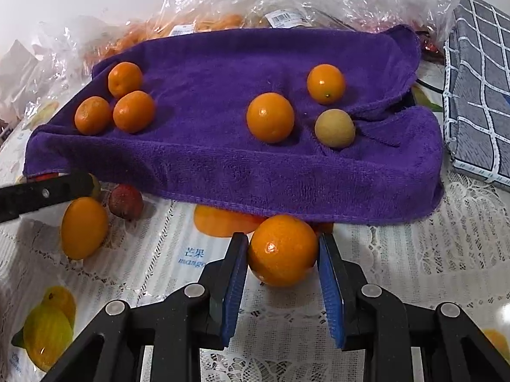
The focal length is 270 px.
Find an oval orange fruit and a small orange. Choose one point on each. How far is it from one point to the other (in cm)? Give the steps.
Oval orange fruit: at (283, 246), depth ≈ 10.3 cm
Small orange: at (269, 113), depth ≈ 16.8 cm
Gap in the image plane ≈ 6.8 cm
Depth gap = 16.8 − 10.3 = 6.5 cm
Straight-line distance = √(gap in the image plane² + depth gap²) = √(6.8² + 6.5²) = 9.4 cm
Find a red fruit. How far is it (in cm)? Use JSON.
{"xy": [125, 203], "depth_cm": 14.3}
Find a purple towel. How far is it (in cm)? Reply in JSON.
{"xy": [199, 153], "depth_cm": 13.7}
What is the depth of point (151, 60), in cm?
30.5
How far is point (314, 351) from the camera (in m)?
0.098
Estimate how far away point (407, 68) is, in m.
0.190
